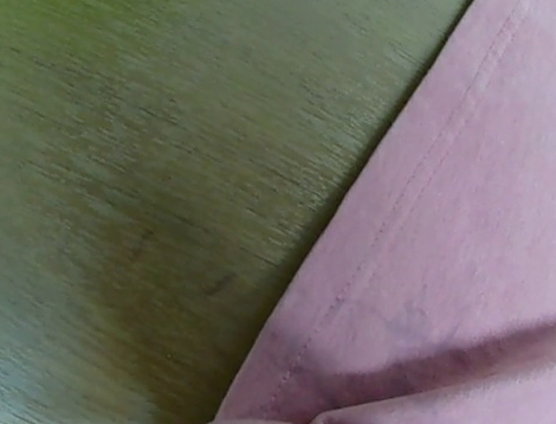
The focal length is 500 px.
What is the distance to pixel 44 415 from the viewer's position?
0.117m

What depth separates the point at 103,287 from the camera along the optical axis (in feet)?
0.408

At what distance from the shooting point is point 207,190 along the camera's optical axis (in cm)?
13.4

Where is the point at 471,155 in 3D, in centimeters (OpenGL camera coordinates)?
(6.7, 1.9, -16.1)

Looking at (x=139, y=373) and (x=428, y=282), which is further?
(x=428, y=282)

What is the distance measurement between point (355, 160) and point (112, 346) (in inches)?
3.43

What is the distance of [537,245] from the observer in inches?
6.66

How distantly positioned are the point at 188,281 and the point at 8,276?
49mm

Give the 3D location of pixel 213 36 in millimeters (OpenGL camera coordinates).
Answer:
(-18, 50, -136)

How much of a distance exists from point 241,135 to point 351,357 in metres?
0.071

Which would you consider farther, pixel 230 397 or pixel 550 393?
pixel 550 393

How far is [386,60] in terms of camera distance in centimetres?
15.2

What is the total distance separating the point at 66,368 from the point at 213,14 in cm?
10.8

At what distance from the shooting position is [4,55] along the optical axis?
118 mm

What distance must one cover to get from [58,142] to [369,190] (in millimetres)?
90

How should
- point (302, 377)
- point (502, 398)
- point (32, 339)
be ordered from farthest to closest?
point (502, 398), point (302, 377), point (32, 339)

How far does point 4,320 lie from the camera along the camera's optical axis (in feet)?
0.380

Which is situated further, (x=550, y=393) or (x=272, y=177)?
(x=550, y=393)

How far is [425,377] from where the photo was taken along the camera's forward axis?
150mm

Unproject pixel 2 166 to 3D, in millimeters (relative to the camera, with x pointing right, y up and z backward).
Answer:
(-73, 12, -117)

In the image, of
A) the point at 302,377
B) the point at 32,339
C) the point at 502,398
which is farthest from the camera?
the point at 502,398

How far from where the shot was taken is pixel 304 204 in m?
0.142

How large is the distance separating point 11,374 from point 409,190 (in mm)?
129
